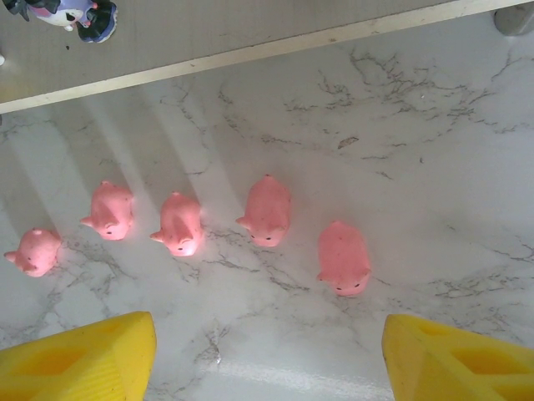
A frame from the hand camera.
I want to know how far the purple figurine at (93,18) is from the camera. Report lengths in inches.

About 7.8 inches from the camera.

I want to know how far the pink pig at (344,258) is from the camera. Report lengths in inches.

About 7.9 inches from the camera.

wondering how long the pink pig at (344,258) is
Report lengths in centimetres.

It measures roughly 4.5 centimetres.

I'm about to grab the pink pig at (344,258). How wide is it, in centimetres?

Maybe 3.1 centimetres.

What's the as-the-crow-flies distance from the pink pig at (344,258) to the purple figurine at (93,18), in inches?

Estimated: 8.4 inches.

